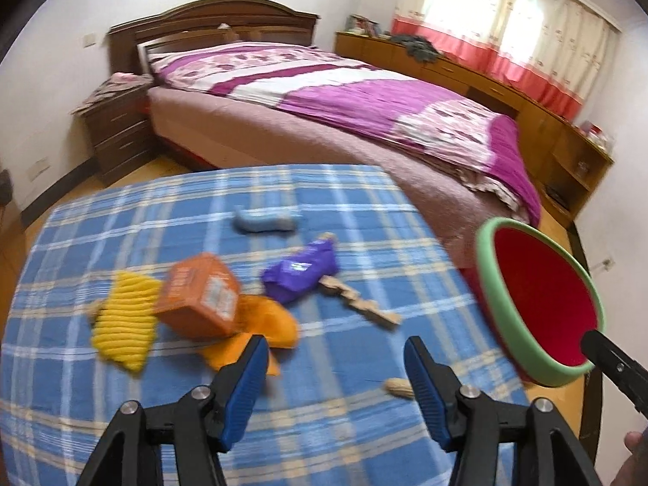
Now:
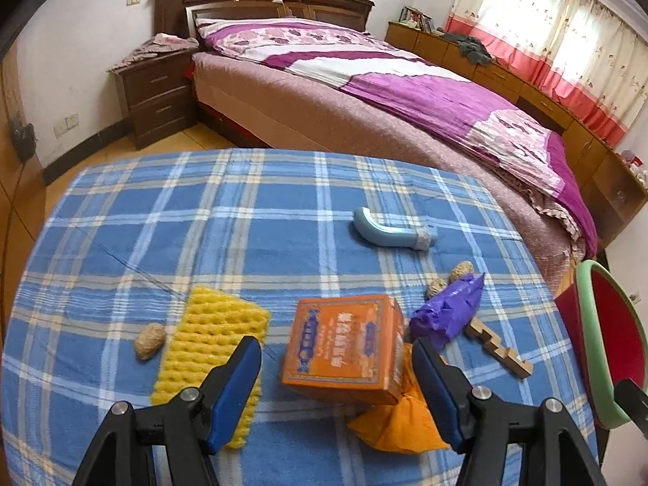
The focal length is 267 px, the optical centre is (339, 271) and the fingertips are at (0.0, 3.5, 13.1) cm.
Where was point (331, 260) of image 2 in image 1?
[215, 246]
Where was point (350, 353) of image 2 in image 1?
[180, 288]
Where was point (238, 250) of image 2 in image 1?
[154, 248]
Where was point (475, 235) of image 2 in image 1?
[356, 213]
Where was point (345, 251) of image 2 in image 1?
[225, 239]
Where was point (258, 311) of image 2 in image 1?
[155, 281]
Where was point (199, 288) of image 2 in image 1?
[127, 275]
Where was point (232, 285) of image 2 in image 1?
[148, 271]
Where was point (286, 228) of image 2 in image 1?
[188, 230]
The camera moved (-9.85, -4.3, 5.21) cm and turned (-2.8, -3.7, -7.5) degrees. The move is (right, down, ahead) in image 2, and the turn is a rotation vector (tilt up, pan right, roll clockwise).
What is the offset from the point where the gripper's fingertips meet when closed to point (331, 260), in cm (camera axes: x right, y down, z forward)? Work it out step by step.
In image 1: (215, 246)
Lens distortion: too large to triangulate
Depth ≈ 19.9 cm
Right of the camera = (x - centre x) · depth / focal length = (331 - 339) · 19.9 / 267 = -0.6 cm
Down from the camera = (y - centre y) · depth / focal length = (260 - 271) · 19.9 / 267 = -0.8 cm
Offset = (right, down, depth) - fingertips = (-0.6, -0.8, 19.9) - (0.0, 3.5, 13.1) = (-0.6, -4.3, 6.8) cm
Between the fingers? no
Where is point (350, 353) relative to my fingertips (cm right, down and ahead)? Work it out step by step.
In image 1: (180, 288)
Lens distortion: too large to triangulate
Depth ≈ 10.6 cm
Right of the camera = (x - centre x) · depth / focal length = (350 - 339) · 10.6 / 267 = 0.4 cm
Down from the camera = (y - centre y) · depth / focal length = (353 - 271) · 10.6 / 267 = 3.3 cm
Offset = (right, down, depth) - fingertips = (0.4, 3.3, 10.6) - (0.0, 3.5, 13.1) = (0.4, -0.2, -2.5) cm
Between the fingers? yes
